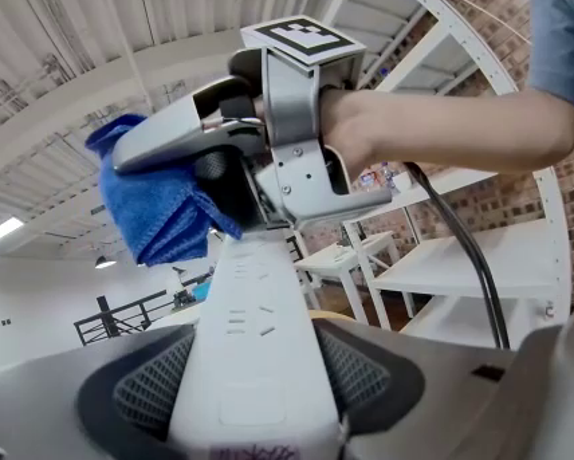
* **far object pixel (71, 298) vs pixel (397, 243):** pixel (71, 298)
* **which nearer pixel (227, 55) or pixel (154, 199):** pixel (154, 199)
* **pixel (83, 195) depth:** 2.19 m
* **deeper object, pixel (425, 225) vs pixel (73, 341):** pixel (73, 341)
